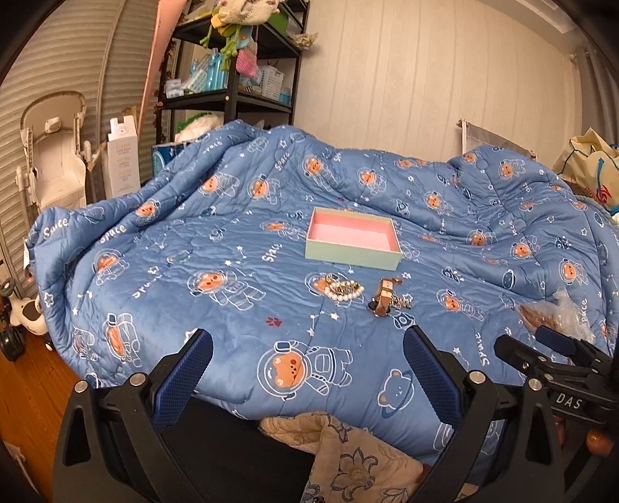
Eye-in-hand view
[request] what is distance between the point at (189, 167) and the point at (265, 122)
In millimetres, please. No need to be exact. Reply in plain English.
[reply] Best guess: 1193 mm.
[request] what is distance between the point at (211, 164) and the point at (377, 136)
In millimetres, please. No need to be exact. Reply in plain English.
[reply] Best guess: 1193 mm.
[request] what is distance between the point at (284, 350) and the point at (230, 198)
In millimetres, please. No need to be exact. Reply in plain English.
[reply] Best guess: 491 mm.
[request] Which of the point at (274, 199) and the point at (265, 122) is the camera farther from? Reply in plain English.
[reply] The farther one is the point at (265, 122).
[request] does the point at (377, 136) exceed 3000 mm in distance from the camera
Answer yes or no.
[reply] No
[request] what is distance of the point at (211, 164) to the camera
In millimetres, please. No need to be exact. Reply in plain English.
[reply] Roughly 626 mm.
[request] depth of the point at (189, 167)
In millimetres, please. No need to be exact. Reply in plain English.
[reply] 583 mm or so.
